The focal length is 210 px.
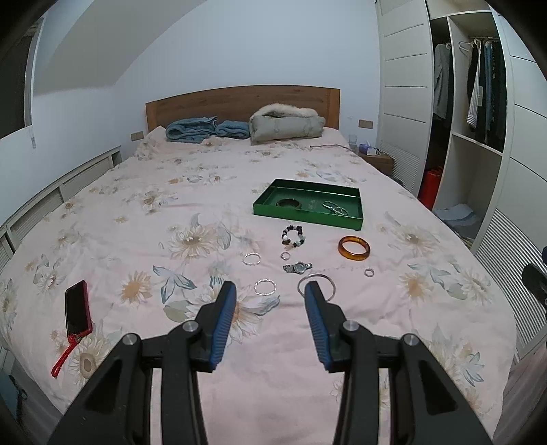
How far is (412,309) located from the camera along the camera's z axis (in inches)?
11.75

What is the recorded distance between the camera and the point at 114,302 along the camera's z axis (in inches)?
12.18

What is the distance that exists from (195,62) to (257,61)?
0.582 metres

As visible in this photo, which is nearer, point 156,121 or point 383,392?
point 383,392

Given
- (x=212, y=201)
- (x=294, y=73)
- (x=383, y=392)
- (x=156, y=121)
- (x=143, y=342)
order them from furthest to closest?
(x=156, y=121) → (x=294, y=73) → (x=212, y=201) → (x=383, y=392) → (x=143, y=342)

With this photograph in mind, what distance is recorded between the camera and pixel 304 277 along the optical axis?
38.8 cm

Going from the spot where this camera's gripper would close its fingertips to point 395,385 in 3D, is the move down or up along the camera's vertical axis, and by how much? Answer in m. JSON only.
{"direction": "down", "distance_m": 0.024}

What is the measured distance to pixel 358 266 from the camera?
0.405 m

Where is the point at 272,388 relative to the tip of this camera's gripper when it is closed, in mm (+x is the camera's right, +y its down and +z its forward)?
(3, 173, 89)

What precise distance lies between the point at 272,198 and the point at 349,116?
1659mm

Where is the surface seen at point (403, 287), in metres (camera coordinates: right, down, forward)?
(0.260, 0.111, 0.343)

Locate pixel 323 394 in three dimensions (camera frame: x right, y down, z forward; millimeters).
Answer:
(69, 213, 205)

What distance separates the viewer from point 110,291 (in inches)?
13.04

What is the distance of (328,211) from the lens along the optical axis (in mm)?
599

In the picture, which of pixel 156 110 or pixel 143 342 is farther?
pixel 156 110

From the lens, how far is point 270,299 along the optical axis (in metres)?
0.344

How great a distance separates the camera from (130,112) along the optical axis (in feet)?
5.158

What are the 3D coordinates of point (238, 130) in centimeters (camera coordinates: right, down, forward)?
(-24.6, -76.7, 147.4)

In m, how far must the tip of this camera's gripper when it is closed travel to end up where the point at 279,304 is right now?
0.224

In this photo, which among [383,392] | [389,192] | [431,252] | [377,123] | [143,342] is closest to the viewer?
[143,342]

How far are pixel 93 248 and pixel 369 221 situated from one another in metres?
0.804

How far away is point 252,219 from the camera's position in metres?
0.558

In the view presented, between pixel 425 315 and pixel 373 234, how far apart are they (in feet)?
0.833

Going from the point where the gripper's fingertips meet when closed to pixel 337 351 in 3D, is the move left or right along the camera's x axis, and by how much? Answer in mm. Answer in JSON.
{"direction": "right", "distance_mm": 26}

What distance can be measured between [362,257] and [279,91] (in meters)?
1.747

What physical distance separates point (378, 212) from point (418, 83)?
1.432m

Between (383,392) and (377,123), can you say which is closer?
(383,392)
